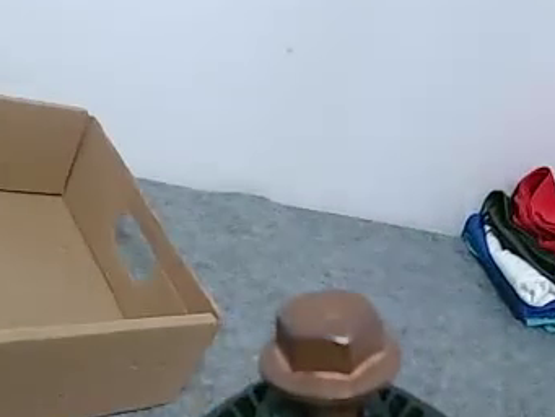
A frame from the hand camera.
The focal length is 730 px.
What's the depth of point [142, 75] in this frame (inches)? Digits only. 21.1
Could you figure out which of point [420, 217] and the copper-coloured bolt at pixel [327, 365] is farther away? point [420, 217]
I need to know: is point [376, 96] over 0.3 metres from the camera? yes
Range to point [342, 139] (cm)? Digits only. 63.6
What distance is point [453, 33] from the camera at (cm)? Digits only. 61.1
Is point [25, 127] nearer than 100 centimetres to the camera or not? yes
